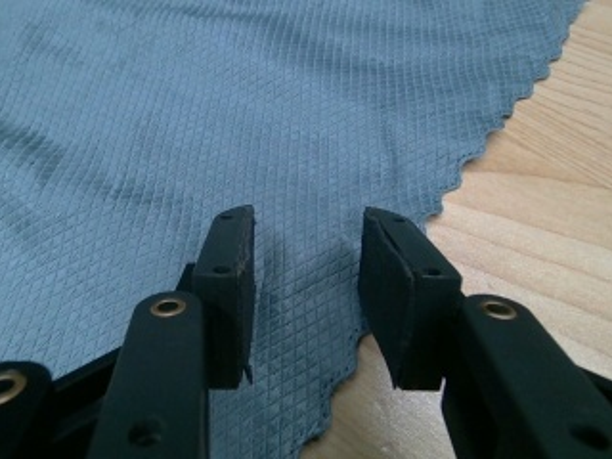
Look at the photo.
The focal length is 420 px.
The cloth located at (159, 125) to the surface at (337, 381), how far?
Around 0.096 m.

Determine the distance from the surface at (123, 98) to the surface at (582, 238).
Around 0.148 m.

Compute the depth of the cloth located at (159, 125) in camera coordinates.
Somewhere near 0.134 m.

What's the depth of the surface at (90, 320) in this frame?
Close to 0.089 m.

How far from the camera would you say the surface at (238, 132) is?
Estimated at 0.135 m.

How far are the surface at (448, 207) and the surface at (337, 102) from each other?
~0.053 m

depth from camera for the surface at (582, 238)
Maybe 0.125 m.

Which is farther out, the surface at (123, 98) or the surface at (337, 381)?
The more distant is the surface at (123, 98).

